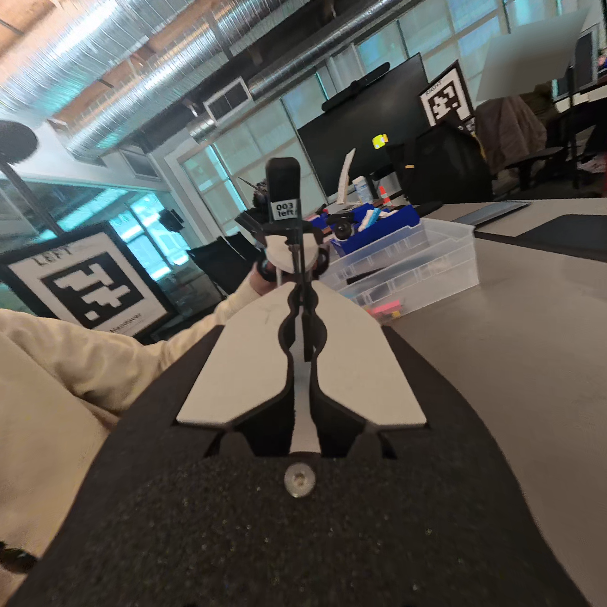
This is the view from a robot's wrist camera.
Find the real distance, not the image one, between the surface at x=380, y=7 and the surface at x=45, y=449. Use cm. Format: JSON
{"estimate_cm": 549.9}
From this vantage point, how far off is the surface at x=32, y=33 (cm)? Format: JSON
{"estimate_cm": 198.7}
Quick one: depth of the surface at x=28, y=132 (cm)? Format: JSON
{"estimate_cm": 129.9}
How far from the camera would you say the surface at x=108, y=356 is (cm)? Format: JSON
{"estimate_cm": 44.3}
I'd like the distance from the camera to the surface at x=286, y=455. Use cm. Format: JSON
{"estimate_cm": 31.7}
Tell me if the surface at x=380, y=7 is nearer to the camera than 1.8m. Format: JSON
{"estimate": false}
